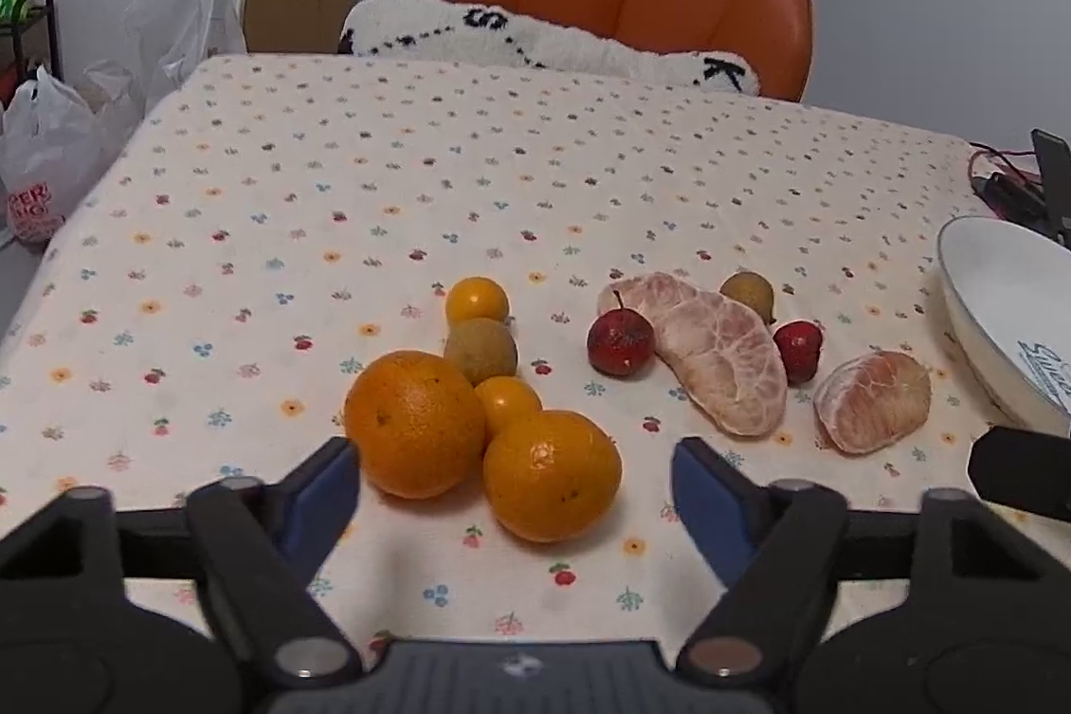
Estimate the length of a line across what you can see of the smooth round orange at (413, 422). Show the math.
True size ≈ 4.3 cm
Opposite edges: (381, 356), (447, 489)
Apparent size = sqrt((447 - 381)^2 + (489 - 356)^2) = 148 px
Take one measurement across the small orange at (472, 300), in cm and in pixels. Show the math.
True size ≈ 2.3 cm
Opposite edges: (445, 303), (508, 297)
Apparent size = sqrt((508 - 445)^2 + (303 - 297)^2) = 63 px
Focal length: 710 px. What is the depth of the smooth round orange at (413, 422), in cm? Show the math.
Depth = focal length * true size / apparent size = 710 * 4.3 / 148 = 20.6 cm
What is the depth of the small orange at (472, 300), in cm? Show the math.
Depth = focal length * true size / apparent size = 710 * 2.3 / 63 = 25.9 cm
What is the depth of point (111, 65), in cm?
141.0
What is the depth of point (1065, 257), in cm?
35.5
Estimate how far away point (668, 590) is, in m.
0.19
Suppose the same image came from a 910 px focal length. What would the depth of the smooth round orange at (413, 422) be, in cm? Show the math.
Depth = focal length * true size / apparent size = 910 * 4.3 / 148 = 26.4 cm
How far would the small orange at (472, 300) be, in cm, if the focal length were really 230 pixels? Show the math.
Depth = focal length * true size / apparent size = 230 * 2.3 / 63 = 8.4 cm
